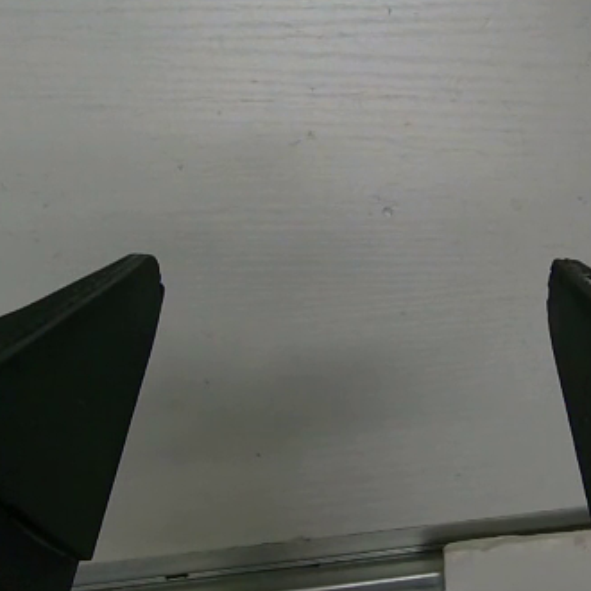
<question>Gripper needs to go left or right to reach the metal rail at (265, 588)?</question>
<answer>Should be left.</answer>
